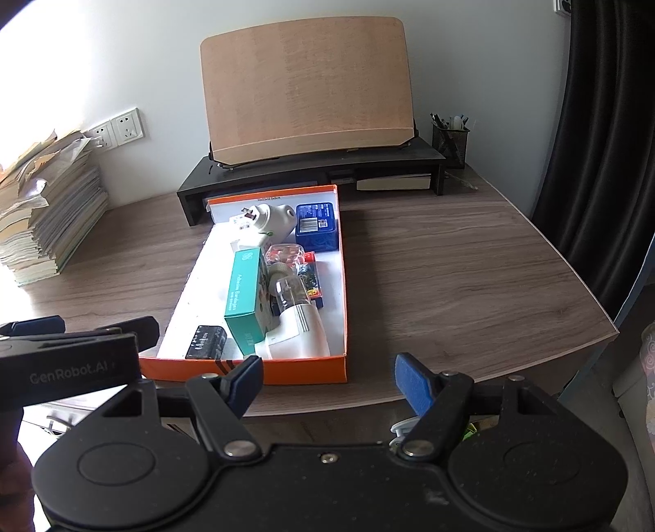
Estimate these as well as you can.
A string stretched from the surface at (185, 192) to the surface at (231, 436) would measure fifty-four centimetres.
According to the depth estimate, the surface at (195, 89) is fifty-four centimetres from the camera.
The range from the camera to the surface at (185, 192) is forty-nine centimetres.
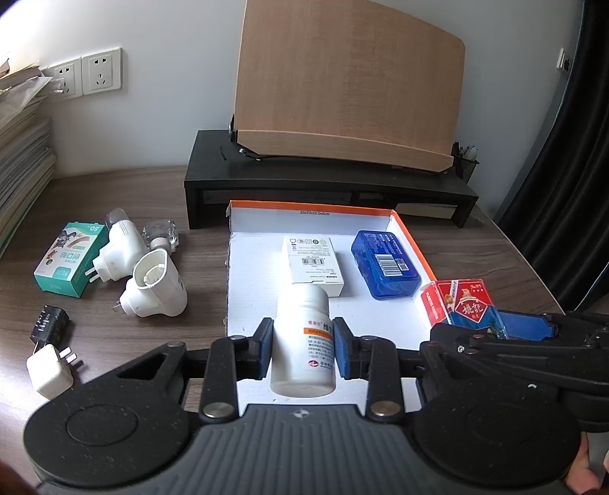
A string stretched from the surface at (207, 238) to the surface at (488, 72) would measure seventy-three centimetres.
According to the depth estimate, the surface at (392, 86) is thirty-eight centimetres from the camera.
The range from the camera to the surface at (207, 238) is thirty-six centimetres.
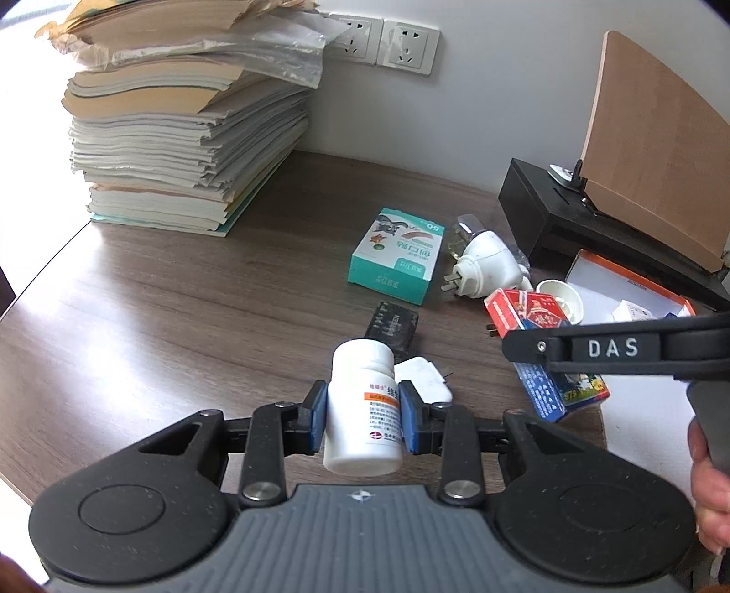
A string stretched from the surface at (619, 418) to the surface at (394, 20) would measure fifty-eight centimetres.
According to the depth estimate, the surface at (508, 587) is three centimetres from the camera.
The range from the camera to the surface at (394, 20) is thirty-seven centimetres.
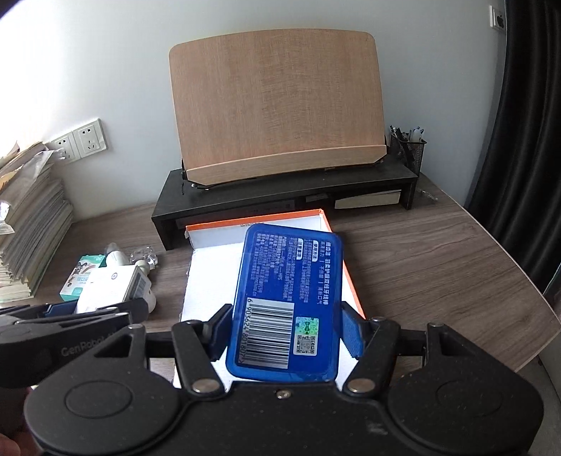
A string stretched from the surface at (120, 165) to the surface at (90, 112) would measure sixteen centimetres.
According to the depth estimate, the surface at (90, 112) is forty-seven centimetres from the camera.
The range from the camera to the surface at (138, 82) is forty-seven centimetres.
